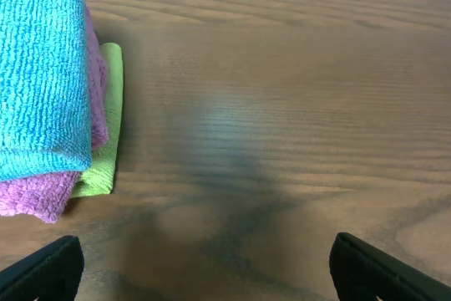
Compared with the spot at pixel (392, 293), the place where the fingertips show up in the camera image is higher.
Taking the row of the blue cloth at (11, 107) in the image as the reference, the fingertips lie below it.
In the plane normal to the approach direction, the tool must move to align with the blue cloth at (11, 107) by 7.3 cm left and 4.1 cm up.
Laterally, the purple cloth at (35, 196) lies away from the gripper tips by 8.7 cm left.
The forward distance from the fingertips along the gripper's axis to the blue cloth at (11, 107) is 3.0 cm.
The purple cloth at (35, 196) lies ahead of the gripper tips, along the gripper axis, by 4.6 cm.
